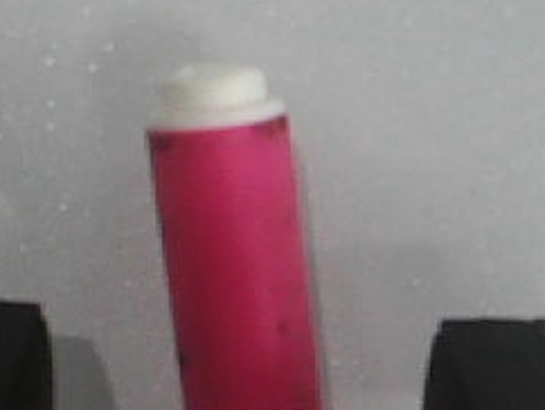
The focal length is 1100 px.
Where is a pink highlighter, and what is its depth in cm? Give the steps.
Location: (226, 194)
Edges: (185, 407), (319, 389)
Apparent size = √((319 - 185)² + (407 - 389)²) = 135 px
True size ≈ 1.5 cm
Depth = focal length × true size / apparent size = 1100 × 1.5 / 135 = 12.2 cm
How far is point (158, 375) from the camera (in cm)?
13.3
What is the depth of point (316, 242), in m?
0.132
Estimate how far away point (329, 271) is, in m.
0.132
